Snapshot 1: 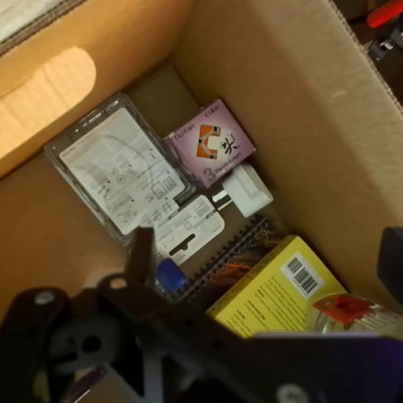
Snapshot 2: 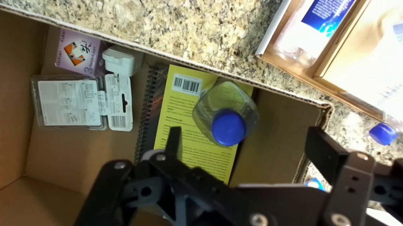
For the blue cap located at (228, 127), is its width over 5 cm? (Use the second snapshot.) no
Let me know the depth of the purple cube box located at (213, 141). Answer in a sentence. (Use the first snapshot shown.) From where the picture was taken, the purple cube box located at (213, 141) is about 38.9 cm away.
